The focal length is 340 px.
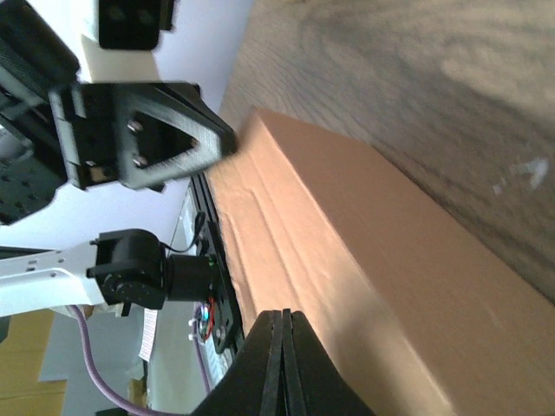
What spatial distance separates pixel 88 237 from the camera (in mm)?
720

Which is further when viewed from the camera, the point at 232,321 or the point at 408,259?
the point at 232,321

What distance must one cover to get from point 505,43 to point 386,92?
0.252 ft

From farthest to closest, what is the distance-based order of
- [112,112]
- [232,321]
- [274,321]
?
1. [232,321]
2. [112,112]
3. [274,321]

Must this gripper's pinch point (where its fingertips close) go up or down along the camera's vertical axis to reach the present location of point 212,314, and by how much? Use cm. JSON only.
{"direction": "down", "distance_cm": 10.3}

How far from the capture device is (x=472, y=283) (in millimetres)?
118

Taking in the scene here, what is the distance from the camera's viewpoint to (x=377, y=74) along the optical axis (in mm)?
241

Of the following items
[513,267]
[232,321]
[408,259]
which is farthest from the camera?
[232,321]

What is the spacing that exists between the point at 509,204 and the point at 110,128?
22.6 cm

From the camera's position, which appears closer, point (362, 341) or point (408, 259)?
point (362, 341)

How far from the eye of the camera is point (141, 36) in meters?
0.21

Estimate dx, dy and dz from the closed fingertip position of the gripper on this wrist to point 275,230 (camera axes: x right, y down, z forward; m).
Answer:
(-0.002, -0.026, 0.041)

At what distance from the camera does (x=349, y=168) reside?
173 mm

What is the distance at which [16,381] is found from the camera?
298.8 centimetres

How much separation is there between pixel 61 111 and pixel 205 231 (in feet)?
1.14

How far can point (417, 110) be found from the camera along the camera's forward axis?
20.4cm

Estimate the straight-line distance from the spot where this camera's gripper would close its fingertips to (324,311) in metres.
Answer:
0.01

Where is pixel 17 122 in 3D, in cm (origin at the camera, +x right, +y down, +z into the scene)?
(-19.7, -6.5, 25.5)

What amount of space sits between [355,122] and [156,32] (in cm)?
15.0

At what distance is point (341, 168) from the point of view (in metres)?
0.17

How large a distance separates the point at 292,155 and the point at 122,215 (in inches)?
25.91

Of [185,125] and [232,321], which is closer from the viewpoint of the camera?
[185,125]

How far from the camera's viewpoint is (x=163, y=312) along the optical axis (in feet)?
2.57

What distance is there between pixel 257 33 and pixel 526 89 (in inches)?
15.88

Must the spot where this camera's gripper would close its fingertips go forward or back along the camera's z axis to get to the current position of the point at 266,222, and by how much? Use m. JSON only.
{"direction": "forward", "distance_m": 0.049}

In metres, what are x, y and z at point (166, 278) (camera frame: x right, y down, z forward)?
(-0.135, 0.087, 0.417)

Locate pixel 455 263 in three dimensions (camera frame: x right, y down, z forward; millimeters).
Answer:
(68, 21, 127)
